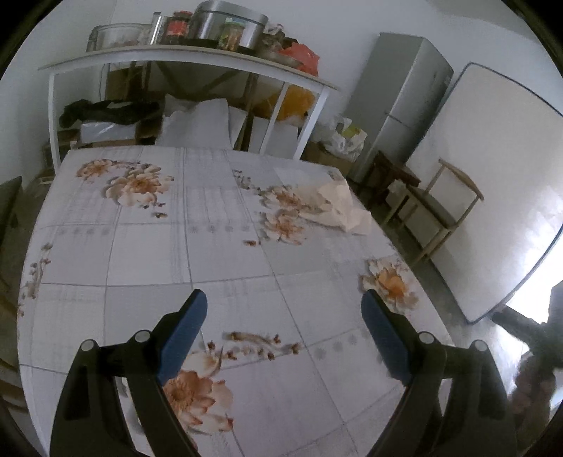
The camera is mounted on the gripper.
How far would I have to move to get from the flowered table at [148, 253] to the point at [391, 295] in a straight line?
35.1 centimeters
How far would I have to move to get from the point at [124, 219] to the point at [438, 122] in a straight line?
216.7 centimeters
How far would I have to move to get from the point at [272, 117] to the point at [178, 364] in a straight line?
134.5 centimeters
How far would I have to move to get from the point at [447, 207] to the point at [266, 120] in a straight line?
149.6 centimeters
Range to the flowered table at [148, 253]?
22.0 centimeters
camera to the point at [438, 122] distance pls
133.1 centimeters
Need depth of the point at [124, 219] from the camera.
23.9 centimeters
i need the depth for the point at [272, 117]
116.9 centimeters
